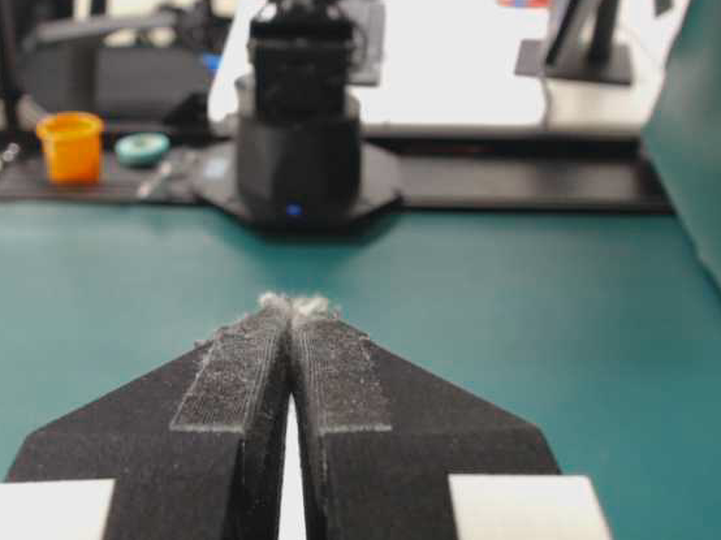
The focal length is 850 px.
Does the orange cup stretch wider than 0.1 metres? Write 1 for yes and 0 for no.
0
